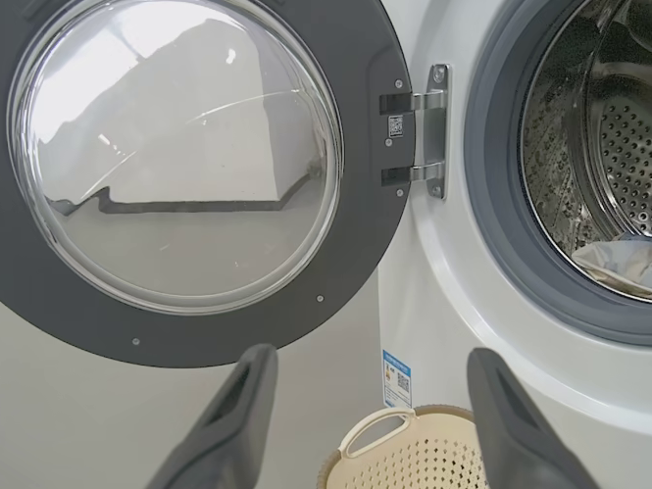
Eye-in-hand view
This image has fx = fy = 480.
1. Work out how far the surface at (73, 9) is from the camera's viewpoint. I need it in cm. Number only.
38.1
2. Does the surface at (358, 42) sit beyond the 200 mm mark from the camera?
Yes
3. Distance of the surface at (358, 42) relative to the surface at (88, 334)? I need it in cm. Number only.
37.3
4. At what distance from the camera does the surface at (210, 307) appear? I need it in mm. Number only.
491
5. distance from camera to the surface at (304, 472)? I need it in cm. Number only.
64.3
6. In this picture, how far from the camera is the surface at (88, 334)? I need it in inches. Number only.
18.7
